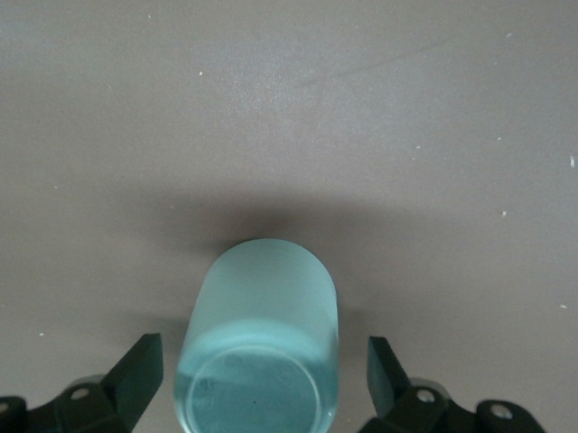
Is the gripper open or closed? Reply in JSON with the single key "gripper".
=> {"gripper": "open"}
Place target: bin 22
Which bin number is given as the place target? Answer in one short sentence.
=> The place target is bin 22.
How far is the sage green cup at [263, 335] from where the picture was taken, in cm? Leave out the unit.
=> 11.0
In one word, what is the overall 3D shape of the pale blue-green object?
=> Cylinder
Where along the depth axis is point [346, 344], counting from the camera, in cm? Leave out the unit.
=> 20.0
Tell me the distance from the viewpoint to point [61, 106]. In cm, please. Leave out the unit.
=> 18.2
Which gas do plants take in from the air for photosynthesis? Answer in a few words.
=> Carbon dioxide
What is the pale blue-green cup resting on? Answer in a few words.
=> On a grey surface
